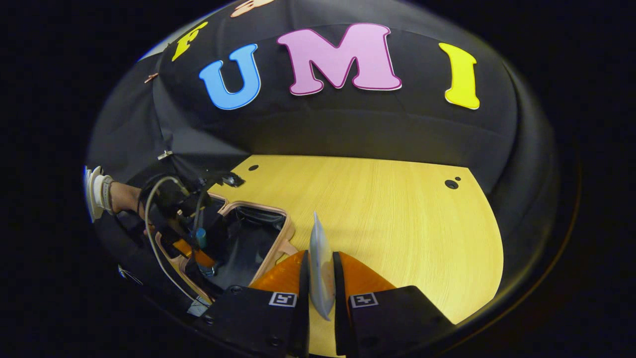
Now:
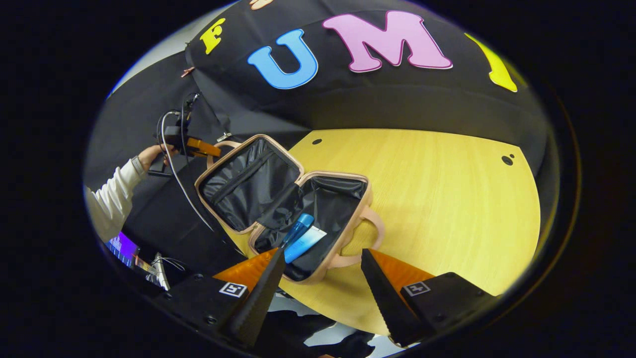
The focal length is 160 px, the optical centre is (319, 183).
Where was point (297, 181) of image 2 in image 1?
[220, 211]
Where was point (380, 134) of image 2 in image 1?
[314, 161]
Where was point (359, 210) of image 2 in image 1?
[278, 244]
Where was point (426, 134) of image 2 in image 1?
[364, 161]
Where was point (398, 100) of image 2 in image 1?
[335, 125]
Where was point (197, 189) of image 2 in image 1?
moved
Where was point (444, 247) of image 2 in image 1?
hidden
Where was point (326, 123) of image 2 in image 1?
[264, 148]
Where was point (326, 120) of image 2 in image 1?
[264, 144]
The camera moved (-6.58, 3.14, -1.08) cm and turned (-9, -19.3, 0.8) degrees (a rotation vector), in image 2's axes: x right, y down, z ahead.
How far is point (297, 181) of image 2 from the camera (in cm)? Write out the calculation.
Same point in image 1: (220, 211)
Lens distortion: too large to triangulate
Depth: about 51.8 cm
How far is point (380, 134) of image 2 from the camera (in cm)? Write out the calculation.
Same point in image 1: (314, 161)
Lens distortion: too large to triangulate
Depth: about 62.5 cm
